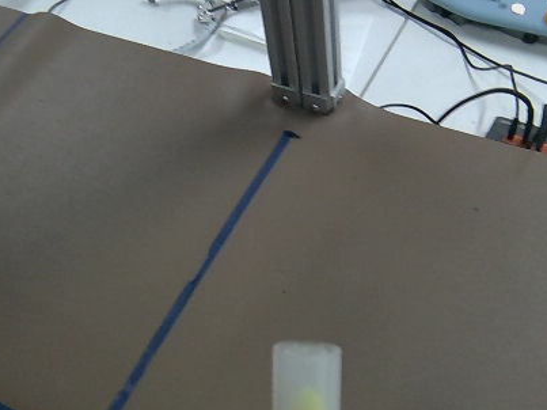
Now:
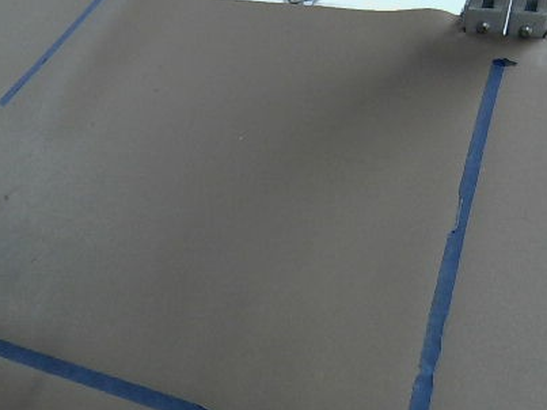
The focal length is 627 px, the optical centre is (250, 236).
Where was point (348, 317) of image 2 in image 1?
[94, 339]
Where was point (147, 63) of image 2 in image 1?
[33, 95]
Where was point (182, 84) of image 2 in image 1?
[52, 120]
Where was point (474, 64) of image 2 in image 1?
[269, 132]
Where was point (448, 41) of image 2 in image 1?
[259, 106]
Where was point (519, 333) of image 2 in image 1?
[198, 368]
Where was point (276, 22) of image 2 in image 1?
[143, 65]
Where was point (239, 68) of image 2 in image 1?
[98, 110]
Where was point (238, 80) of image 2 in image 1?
[94, 122]
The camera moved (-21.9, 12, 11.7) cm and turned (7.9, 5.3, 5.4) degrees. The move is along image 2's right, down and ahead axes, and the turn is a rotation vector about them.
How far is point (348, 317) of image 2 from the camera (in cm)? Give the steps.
Same point in image 1: (94, 339)
Lens distortion: small
With the camera's turn undone = (94, 339) rotated by (-7.9, -5.3, -5.4) degrees = (39, 453)
Shift in x = 39 - 348 = -309 px
Pixels from centre = 39 - 250 = -211 px
Depth = (focal length * move right - pixels from centre * move ahead) / shift = (627 * (-21.9) - (-211) * 11.7) / (-309) = (-13731.3 - (-2468.7)) / (-309) = -11262.6 / (-309) = 36.4 cm
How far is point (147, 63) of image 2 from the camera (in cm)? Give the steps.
Same point in image 1: (33, 95)
Lens distortion: small
With the camera's turn undone = (33, 95) rotated by (-7.9, -5.3, -5.4) degrees = (-38, 204)
Shift in x = -38 - 147 = -185 px
Pixels from centre = -38 - 250 = -288 px
Depth = (focal length * move right - pixels from centre * move ahead) / shift = (627 * (-21.9) - (-288) * 11.7) / (-185) = (-13731.3 - (-3369.6)) / (-185) = -10361.7 / (-185) = 56.0 cm
